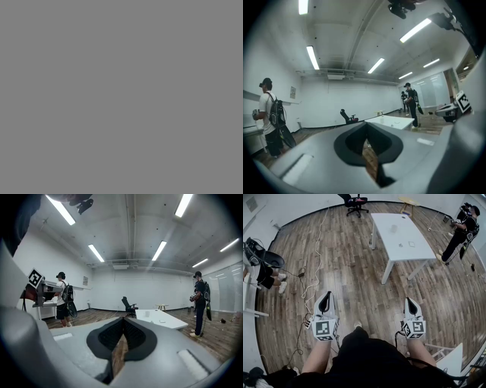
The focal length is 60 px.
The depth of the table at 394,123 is 0.81 m.
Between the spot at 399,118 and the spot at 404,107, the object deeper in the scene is the spot at 404,107.
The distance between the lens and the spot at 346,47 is 1.69 m.
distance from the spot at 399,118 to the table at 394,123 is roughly 0.20 m
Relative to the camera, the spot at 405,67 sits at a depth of 3.50 m.
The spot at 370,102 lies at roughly 3.79 m from the camera.
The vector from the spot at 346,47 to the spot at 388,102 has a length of 4.46 m.
